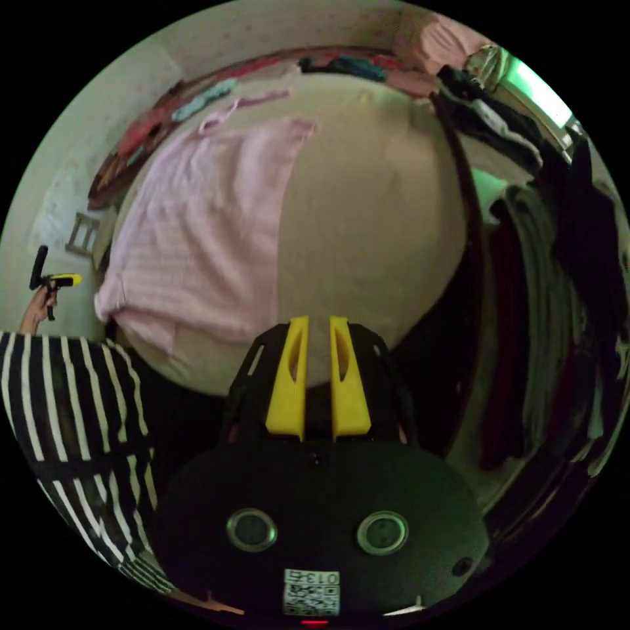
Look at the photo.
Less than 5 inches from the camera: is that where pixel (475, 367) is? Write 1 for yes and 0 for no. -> 0
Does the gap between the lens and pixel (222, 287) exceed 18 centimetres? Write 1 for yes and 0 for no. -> 1
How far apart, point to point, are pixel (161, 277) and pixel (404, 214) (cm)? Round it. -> 45 centimetres
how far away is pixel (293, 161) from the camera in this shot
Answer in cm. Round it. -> 25 centimetres
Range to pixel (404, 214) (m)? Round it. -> 0.23 metres
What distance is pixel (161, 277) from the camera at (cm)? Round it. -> 28 centimetres
